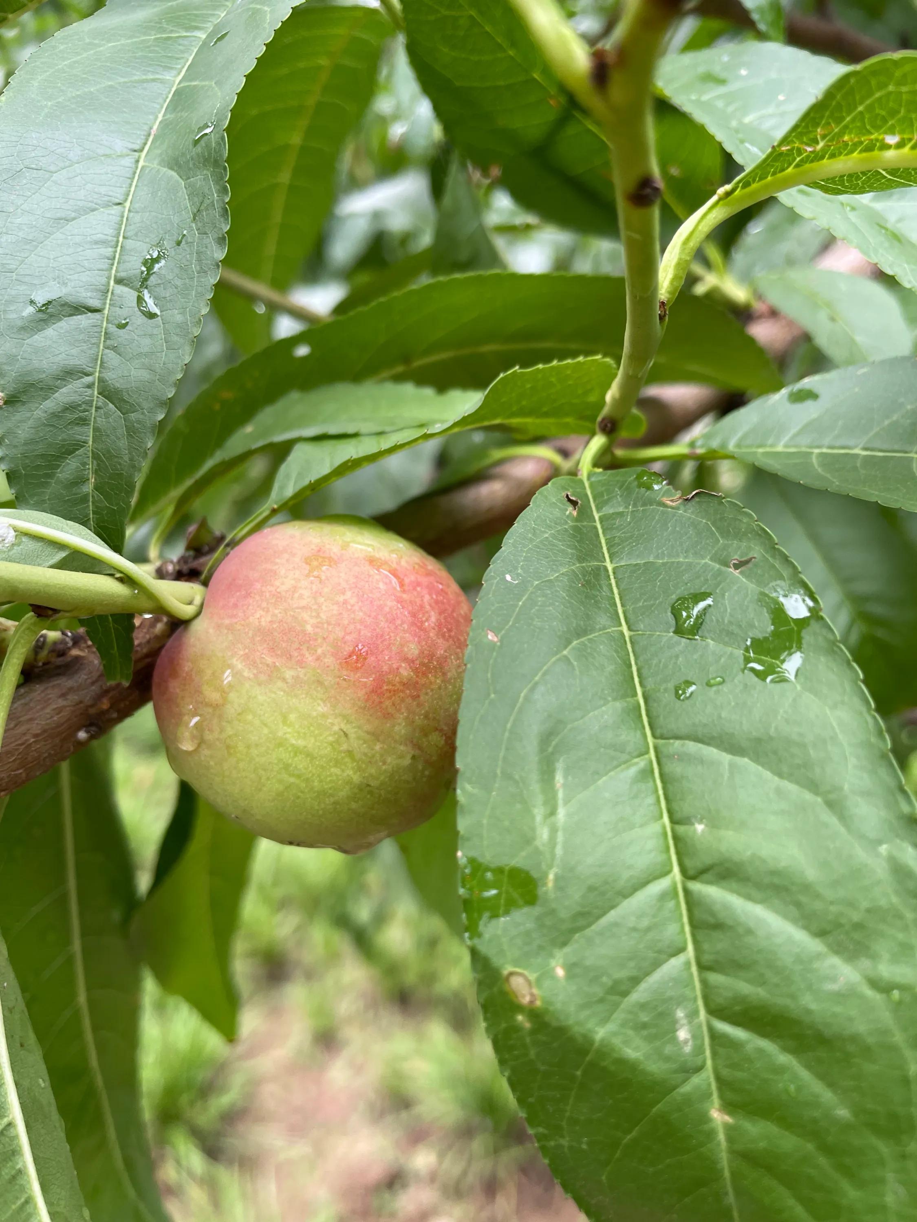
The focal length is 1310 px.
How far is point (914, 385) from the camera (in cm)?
19.1
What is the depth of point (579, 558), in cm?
17.4
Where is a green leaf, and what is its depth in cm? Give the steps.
Position in the image: (452, 354)
Edges: (169, 428), (721, 310)
Size in the image = √((721 - 169)² + (428 - 310)²) = 564 px
Physical size ≈ 9.6 cm
Depth = focal length · physical size / size in the image = 1310 · 9.6 / 564 = 22.3 cm
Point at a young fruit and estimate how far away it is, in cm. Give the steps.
Position in the image: (319, 684)
Edges: (270, 838), (371, 523)
Size in the image = √((371 - 270)² + (838 - 523)²) = 331 px
Physical size ≈ 4.5 cm
Depth = focal length · physical size / size in the image = 1310 · 4.5 / 331 = 17.8 cm
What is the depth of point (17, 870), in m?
0.220
